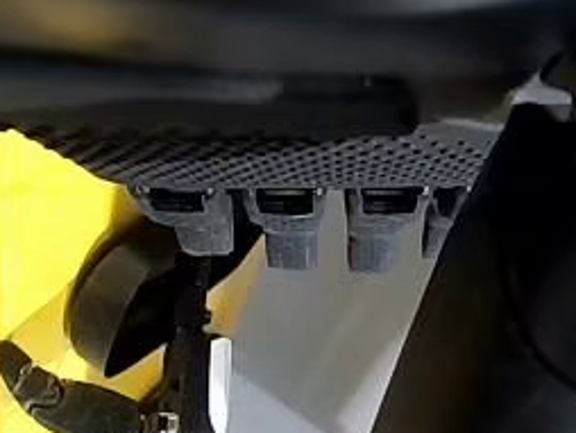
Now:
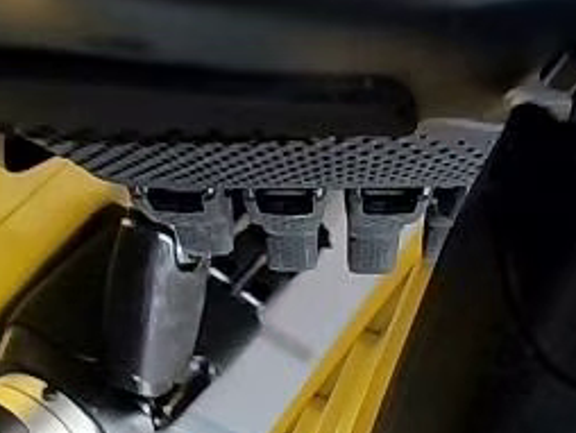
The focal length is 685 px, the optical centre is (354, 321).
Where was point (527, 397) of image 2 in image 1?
on the gripper
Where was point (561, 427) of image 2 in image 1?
on the gripper
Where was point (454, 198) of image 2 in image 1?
on the gripper
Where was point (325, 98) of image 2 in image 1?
on the gripper
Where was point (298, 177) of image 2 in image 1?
on the gripper
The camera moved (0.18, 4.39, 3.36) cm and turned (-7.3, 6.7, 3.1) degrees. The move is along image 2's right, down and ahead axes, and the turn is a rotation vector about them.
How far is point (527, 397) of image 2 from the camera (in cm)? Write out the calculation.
Match in image 1: it moves with the camera, so can't triangulate
Depth by eye ≈ 6.0 cm
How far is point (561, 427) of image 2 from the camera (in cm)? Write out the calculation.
Match in image 1: it moves with the camera, so can't triangulate
Depth by eye ≈ 6.0 cm
